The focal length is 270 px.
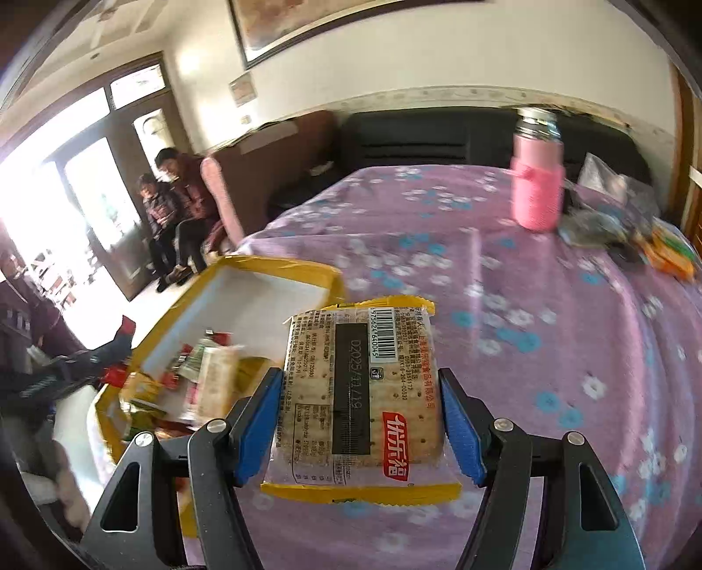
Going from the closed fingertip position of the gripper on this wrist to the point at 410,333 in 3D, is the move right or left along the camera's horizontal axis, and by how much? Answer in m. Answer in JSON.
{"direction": "right", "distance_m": 0.022}

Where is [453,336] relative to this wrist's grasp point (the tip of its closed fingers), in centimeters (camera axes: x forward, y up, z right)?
(11.3, 0.4, 8.8)

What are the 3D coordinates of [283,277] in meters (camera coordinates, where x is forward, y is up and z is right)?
(0.342, 0.031, -0.097)

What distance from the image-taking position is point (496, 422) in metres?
0.071

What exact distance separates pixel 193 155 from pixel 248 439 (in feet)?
6.392

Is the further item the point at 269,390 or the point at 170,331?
the point at 170,331

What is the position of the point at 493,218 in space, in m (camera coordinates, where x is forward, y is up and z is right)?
(0.380, 0.133, 0.217)

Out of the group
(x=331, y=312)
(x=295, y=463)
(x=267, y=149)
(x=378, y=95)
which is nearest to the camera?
(x=295, y=463)

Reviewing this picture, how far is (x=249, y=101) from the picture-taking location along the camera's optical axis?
1.761m

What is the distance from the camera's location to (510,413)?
6.92 inches

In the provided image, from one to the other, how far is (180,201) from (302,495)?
8.297 ft

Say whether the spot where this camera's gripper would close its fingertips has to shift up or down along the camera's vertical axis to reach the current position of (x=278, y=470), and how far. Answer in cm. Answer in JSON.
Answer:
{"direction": "down", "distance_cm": 2.4}

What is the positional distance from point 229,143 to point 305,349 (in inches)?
54.93

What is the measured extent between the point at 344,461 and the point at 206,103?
10.577 ft

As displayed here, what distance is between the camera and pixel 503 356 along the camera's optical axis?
0.700 feet

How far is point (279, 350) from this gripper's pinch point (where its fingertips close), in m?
0.165

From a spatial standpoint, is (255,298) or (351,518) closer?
(351,518)

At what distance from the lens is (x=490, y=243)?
0.319 m

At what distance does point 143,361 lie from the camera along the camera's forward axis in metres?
0.274

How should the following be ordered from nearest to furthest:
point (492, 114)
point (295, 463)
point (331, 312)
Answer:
point (295, 463) < point (331, 312) < point (492, 114)

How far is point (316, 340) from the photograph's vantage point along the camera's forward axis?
11.7 cm

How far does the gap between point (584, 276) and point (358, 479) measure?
339mm

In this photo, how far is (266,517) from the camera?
0.489 ft

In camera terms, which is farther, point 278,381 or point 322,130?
point 322,130

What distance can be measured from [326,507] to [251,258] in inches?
12.48

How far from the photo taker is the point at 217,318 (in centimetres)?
32.9

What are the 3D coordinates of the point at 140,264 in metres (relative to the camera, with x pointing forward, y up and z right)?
(2.278, 0.415, -2.431)
